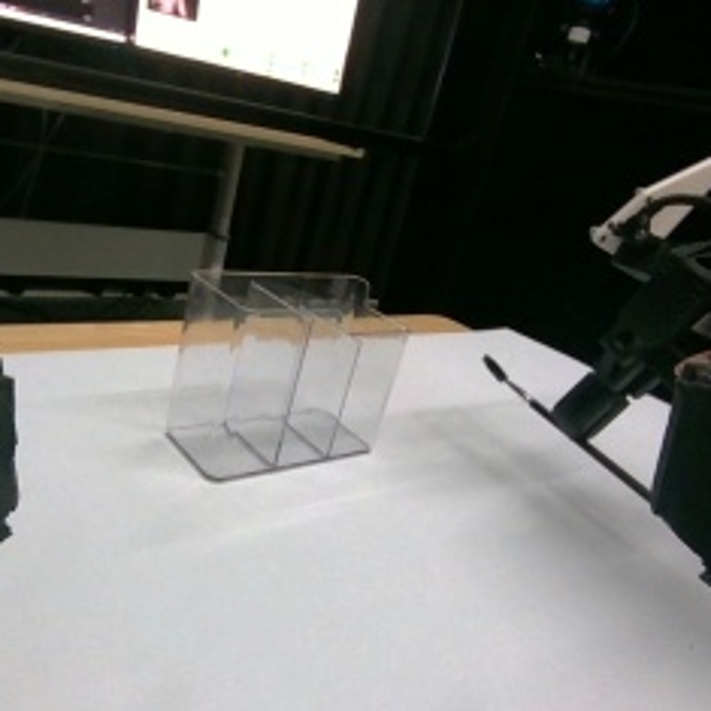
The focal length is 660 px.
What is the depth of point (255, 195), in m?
2.454
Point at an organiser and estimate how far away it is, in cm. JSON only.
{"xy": [291, 352], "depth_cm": 35.0}
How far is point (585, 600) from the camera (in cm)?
33.5
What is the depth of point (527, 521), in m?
0.393
